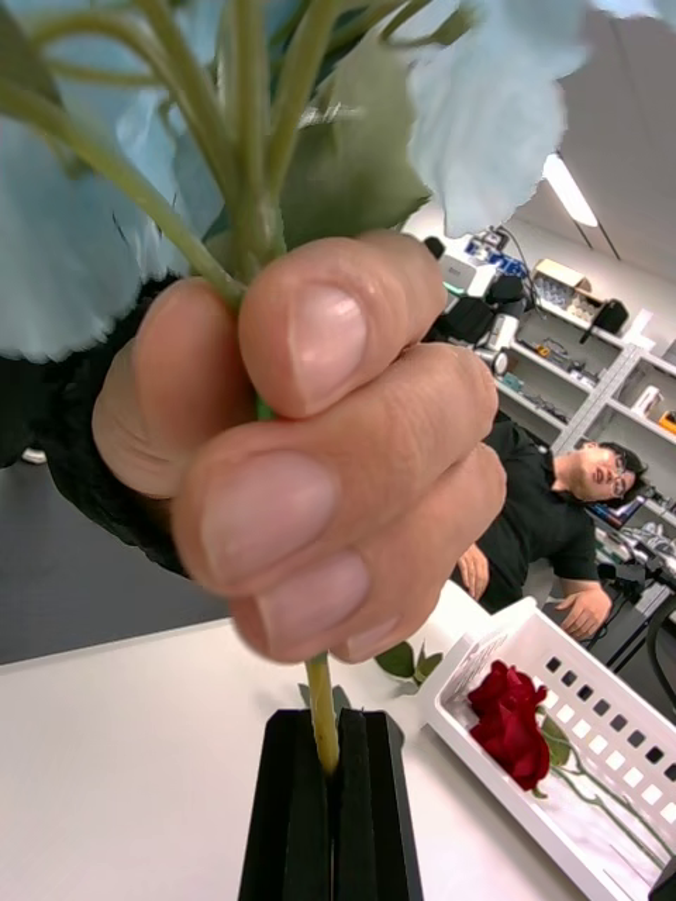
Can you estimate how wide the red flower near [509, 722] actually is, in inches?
roughly 2.2 in

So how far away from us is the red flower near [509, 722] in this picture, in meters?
roughly 0.574 m

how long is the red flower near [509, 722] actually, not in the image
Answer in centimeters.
roughly 7.9 cm

